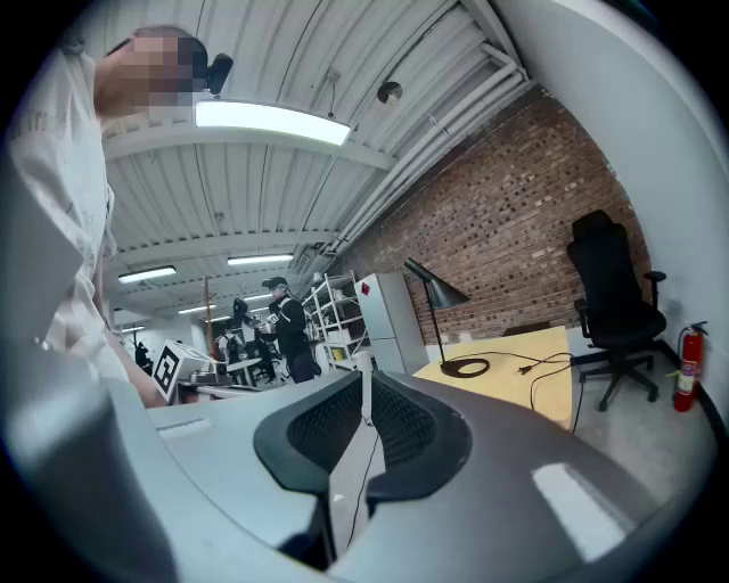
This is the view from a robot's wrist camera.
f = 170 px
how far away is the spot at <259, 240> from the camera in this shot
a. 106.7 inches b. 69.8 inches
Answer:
a.
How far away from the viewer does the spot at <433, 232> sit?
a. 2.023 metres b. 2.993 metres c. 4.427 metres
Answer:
a.
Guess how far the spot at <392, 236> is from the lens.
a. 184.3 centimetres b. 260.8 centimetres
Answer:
b.
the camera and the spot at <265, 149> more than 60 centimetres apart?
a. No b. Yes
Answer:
b.
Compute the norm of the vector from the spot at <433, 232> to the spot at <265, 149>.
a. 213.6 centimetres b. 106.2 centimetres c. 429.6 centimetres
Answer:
a.
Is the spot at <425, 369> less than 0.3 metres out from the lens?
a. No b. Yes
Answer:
a.
